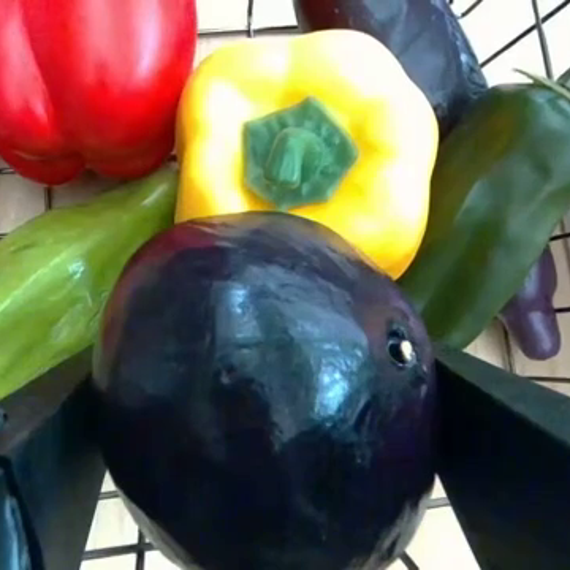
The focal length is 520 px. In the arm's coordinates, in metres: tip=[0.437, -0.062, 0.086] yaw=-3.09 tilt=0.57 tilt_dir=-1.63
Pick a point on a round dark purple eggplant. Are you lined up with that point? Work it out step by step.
Round dark purple eggplant: at (266, 396)
Going straight down, the gripper lands at: (259, 374)
Error right in the picture: about -0.005 m
Error up in the picture: about -0.004 m
Picture right, in the arm's axes = (cos(yaw), sin(yaw)) = (cos(-3.09), sin(-3.09)) = (-0.999, -0.052)
Picture up, in the arm's axes = (-sin(yaw), cos(yaw)) = (0.052, -0.999)
Move = error right * picture right + error up * picture up = -0.005 * (-0.999, -0.052) + (-0.004) * (0.052, -0.999) = (0.005, 0.004) m
New position = tip + move = (0.437, -0.062) + (0.005, 0.004) = (0.442, -0.058) m
Length of the move = sqrt(0.005^2 + 0.004^2) = 0.006 m
Lined up (within 0.02 m)? 0.006 < 0.02, so yes
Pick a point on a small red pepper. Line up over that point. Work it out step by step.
Small red pepper: at (73, 68)
Going straight down, the gripper lands at: (259, 374)
Error right in the picture: about -0.045 m
Error up in the picture: about 0.078 m
Picture right, in the arm's axes = (cos(yaw), sin(yaw)) = (cos(-3.09), sin(-3.09)) = (-0.999, -0.052)
Picture up, in the arm's axes = (-sin(yaw), cos(yaw)) = (0.052, -0.999)
Move = error right * picture right + error up * picture up = -0.045 * (-0.999, -0.052) + 0.078 * (0.052, -0.999) = (0.049, -0.076) m
New position = tip + move = (0.437, -0.062) + (0.049, -0.076) = (0.486, -0.138) m
Length of the move = sqrt(0.049^2 + (-0.076)^2) = 0.090 m
Lined up to begin with (within 0.02 m)? 0.090 >= 0.02, so no
